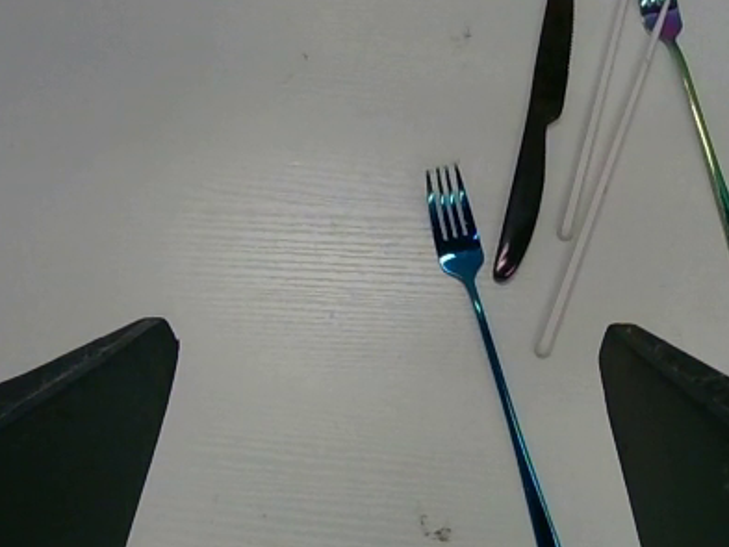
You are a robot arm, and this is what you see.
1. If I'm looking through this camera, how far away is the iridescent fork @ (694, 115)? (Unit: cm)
39.6 centimetres.
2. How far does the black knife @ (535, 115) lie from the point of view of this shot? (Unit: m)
0.397 metres.
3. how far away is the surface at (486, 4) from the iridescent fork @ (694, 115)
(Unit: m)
0.137 metres.
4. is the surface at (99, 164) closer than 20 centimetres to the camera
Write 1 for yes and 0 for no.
0
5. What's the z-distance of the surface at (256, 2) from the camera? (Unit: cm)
42.7 centimetres.
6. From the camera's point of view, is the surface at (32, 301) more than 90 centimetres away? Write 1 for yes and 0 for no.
0
